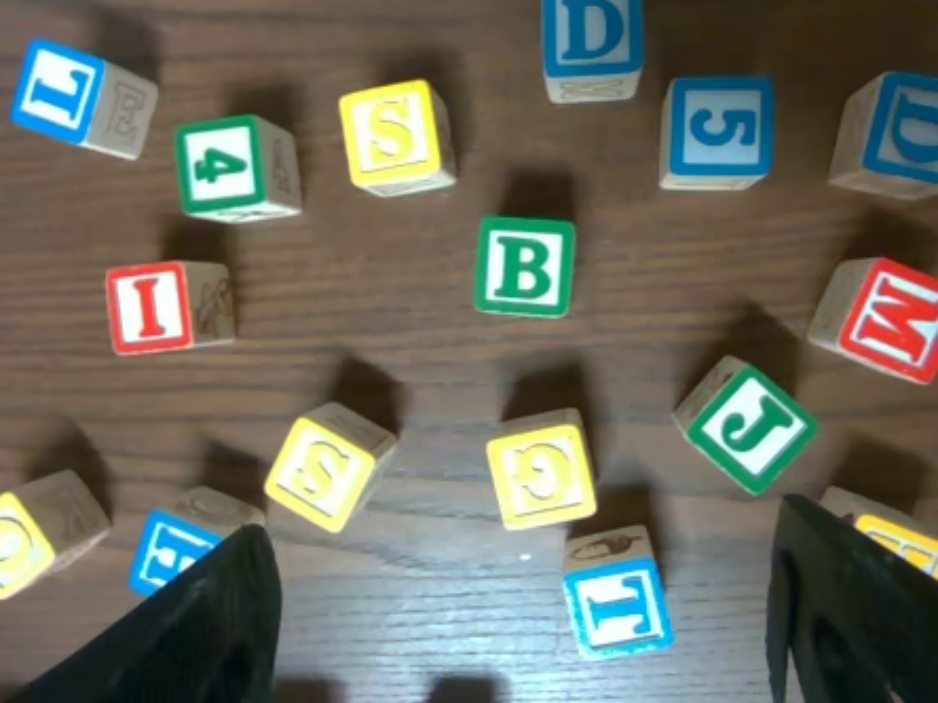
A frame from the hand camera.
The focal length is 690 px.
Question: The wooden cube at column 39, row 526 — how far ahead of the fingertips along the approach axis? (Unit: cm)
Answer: 11.5 centimetres.

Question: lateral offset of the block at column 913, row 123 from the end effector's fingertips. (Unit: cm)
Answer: Right by 12.0 centimetres.

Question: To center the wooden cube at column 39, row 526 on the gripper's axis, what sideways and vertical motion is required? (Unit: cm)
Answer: Left by 16.6 centimetres, down by 9.6 centimetres.

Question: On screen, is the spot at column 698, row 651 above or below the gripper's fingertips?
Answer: Below.

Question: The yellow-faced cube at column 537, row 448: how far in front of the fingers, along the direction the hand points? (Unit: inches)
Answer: 4.3 inches.

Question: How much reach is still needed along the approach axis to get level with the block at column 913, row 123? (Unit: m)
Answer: 0.135 metres.

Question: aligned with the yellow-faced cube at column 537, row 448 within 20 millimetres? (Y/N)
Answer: N.

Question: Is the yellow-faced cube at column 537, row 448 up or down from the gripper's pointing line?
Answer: Down.

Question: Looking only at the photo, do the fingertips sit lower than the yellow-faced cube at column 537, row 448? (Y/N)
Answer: Y.

